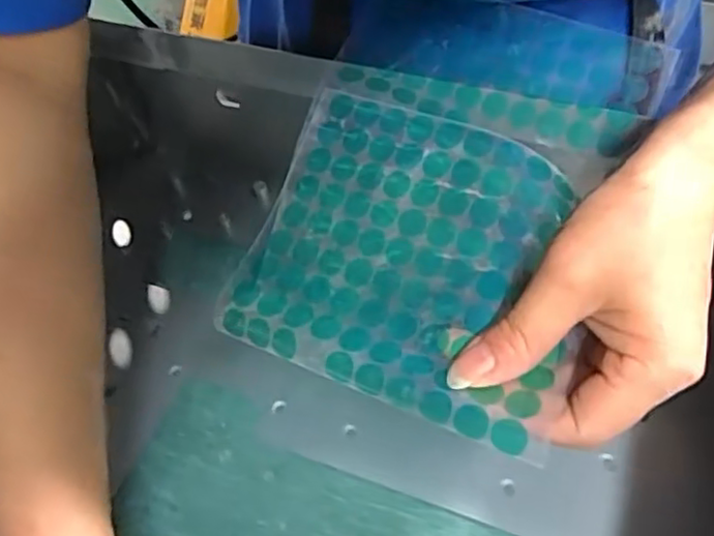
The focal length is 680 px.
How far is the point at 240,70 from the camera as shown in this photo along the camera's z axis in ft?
1.147

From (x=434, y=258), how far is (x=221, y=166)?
246mm

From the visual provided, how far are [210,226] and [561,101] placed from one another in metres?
0.248

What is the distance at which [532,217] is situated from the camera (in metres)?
0.251

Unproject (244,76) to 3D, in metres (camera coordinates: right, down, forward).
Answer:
(-0.059, -0.101, 0.351)

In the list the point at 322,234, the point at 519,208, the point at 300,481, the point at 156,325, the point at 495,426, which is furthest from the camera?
the point at 156,325

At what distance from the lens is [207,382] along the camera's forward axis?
1.245ft

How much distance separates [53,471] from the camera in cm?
24.9

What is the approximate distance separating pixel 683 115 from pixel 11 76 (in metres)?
0.251

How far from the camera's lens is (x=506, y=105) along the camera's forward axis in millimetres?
290

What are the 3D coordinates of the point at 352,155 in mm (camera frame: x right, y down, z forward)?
(-2, -48, 285)

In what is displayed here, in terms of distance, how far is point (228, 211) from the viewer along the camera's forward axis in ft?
1.468

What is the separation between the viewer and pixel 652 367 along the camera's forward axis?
202 mm

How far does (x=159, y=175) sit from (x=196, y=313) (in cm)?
13.4

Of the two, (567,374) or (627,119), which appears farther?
(627,119)

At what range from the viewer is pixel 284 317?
0.876 ft

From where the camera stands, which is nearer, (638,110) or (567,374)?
(567,374)

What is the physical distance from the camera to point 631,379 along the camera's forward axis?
20.5 centimetres

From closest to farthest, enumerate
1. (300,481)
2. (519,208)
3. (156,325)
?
1. (519,208)
2. (300,481)
3. (156,325)

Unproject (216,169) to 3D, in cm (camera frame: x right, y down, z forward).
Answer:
(-9.5, -6.8, 46.3)

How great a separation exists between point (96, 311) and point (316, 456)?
131mm

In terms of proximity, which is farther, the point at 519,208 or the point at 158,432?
the point at 158,432

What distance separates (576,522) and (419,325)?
0.133 meters
